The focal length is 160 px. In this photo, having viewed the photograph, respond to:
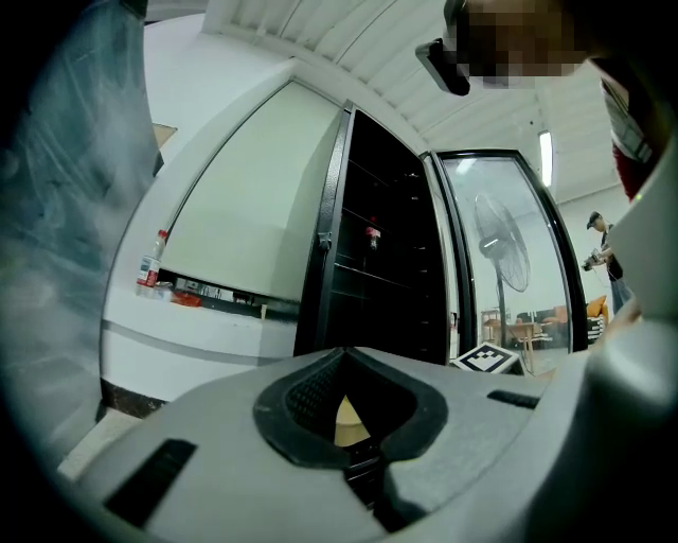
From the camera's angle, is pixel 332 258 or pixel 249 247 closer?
pixel 332 258

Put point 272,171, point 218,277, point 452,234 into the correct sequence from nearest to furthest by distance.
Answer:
point 452,234 < point 218,277 < point 272,171

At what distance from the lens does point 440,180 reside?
1.464 feet

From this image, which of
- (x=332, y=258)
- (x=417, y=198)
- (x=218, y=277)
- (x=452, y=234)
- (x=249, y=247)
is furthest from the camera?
(x=249, y=247)

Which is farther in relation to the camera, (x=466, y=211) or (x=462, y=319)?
(x=466, y=211)

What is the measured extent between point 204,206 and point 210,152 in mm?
314

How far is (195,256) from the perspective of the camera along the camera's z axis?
0.535 metres

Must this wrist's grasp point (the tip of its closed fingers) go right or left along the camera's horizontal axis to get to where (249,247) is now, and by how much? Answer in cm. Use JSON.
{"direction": "left", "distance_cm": 43.2}

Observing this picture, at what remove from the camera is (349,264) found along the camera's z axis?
589mm

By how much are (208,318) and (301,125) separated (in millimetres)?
1441

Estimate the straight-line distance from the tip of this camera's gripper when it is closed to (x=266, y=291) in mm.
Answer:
673

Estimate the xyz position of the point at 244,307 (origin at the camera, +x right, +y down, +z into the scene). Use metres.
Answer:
(-0.462, 0.173, 0.682)

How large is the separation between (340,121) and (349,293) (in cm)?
50.7

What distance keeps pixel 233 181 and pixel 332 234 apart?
2.693 feet

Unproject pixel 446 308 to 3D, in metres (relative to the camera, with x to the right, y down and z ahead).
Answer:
(0.270, 0.097, 0.364)

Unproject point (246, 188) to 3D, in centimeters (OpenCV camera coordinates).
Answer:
(-49.3, -42.7, 70.5)

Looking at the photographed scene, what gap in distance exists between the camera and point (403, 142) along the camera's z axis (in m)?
0.466

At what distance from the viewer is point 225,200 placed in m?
0.637

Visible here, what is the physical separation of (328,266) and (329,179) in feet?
0.476

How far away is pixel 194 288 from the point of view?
1.830 feet

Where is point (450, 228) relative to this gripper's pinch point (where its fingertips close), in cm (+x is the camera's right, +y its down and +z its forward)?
(30.3, -17.4, 28.8)

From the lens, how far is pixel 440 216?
44.3cm

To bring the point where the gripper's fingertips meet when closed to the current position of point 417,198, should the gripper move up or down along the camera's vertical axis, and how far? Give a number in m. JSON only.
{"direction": "up", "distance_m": 0.306}

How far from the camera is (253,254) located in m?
0.682

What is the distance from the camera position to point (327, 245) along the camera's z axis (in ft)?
0.659

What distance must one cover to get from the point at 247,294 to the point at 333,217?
2.028ft

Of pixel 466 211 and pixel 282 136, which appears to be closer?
pixel 466 211
